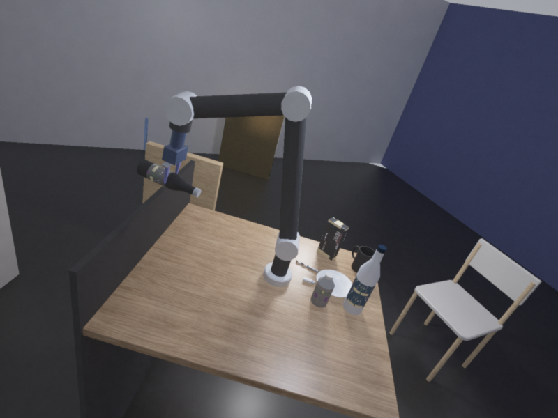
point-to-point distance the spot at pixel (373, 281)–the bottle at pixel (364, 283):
0.1 feet.
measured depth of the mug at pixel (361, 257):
4.9 feet.
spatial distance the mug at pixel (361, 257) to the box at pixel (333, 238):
0.5 feet.
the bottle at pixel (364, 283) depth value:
4.0 feet.
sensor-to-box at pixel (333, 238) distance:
5.0 feet.
